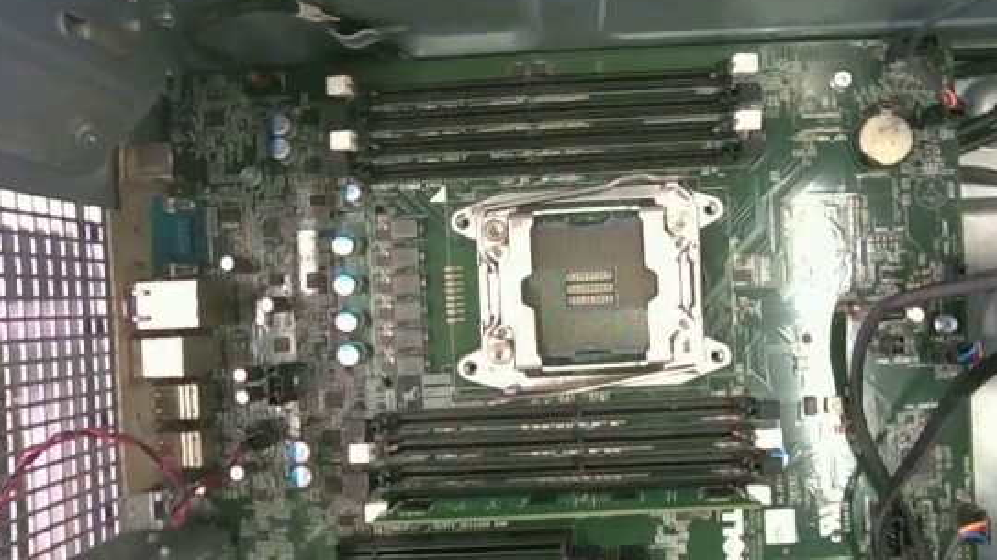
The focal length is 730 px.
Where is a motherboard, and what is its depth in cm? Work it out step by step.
Location: (483, 318)
Edge pixels: (155, 387), (842, 353)
Span in the image = sqrt((842 - 155)^2 + (387 - 353)^2) = 688 px
True span ≈ 25.6 cm
Distance from the camera = focal length * true span / span in the image = 730 * 25.6 / 688 = 27.2 cm
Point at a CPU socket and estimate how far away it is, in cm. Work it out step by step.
Location: (588, 268)
Edge pixels: (479, 291), (699, 280)
Span in the image = sqrt((699 - 479)^2 + (291 - 280)^2) = 220 px
True span ≈ 8.3 cm
Distance from the camera = focal length * true span / span in the image = 730 * 8.3 / 220 = 27.5 cm
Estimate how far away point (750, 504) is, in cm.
26.1
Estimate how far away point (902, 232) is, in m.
0.275
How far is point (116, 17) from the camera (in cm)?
20.8
